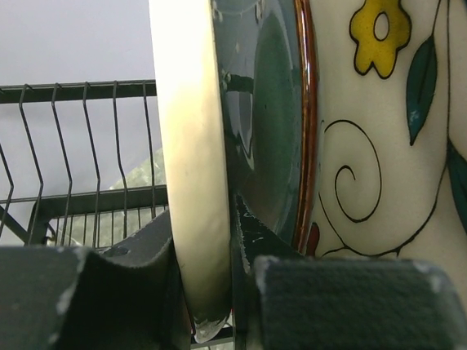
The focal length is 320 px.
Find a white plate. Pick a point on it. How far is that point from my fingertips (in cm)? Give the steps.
Where the fingertips would meet: pixel (216, 195), depth ≈ 14.9 cm
White plate: pixel (185, 65), depth ≈ 7.7 cm
Forward = object depth − fingertip depth = 7.7 − 14.9 = -7.2 cm
Right of the fingertips ≈ -0.5 cm
Down from the fingertips ≈ -4.0 cm
Straight-line distance = √(forward² + right² + down²) = √((-7.2)² + (-0.5)² + (-4.0)²) = 8.3 cm
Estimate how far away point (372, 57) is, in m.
0.111
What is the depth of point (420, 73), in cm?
9.2
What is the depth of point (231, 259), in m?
0.081
